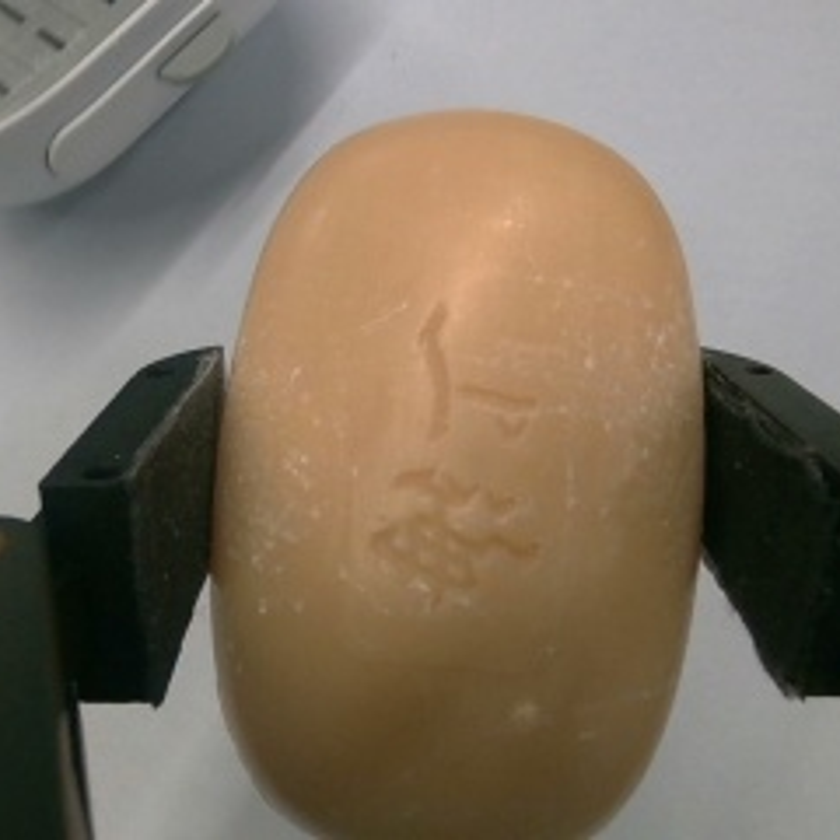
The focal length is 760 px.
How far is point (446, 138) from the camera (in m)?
0.10
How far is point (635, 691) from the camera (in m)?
0.08
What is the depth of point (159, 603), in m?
0.08
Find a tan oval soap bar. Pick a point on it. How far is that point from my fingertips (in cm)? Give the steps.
Where the fingertips would meet: pixel (436, 387), depth ~ 10.8 cm
Tan oval soap bar: pixel (460, 456), depth ~ 7.9 cm
Ahead = object depth - fingertip depth = 7.9 - 10.8 = -2.9 cm
Right of the fingertips ~ 0.1 cm
Down from the fingertips ~ 0.8 cm
Straight-line distance = sqrt(ahead**2 + right**2 + down**2) = sqrt((-2.9)**2 + 0.1**2 + 0.8**2) = 3.0 cm
